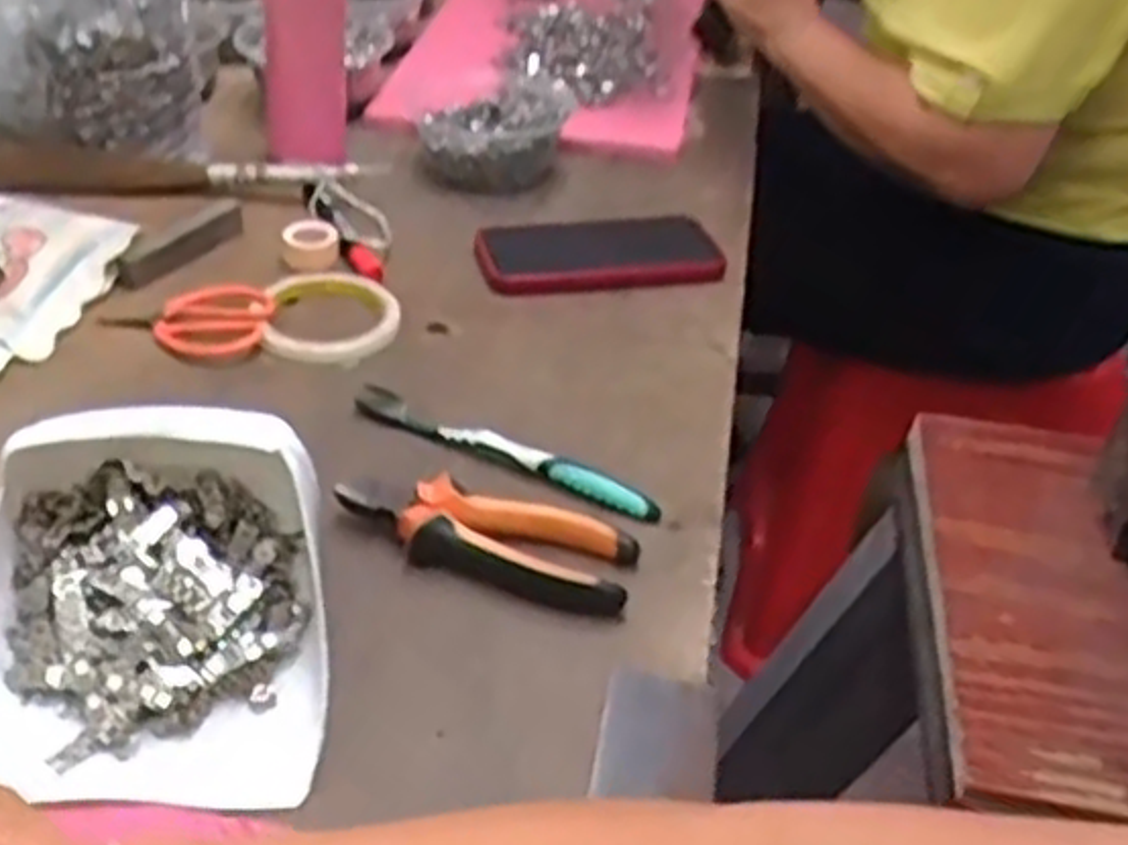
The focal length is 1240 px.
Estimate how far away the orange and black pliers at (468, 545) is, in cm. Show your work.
Opposite edges: (336, 500), (620, 585)
Real size across the line of sight ≈ 14.9 cm
Size in pixels = √((620 - 336)² + (585 - 500)²) = 296 px
Distance from the camera = focal length · real size / size in pixels = 1240 · 14.9 / 296 = 62.4 cm
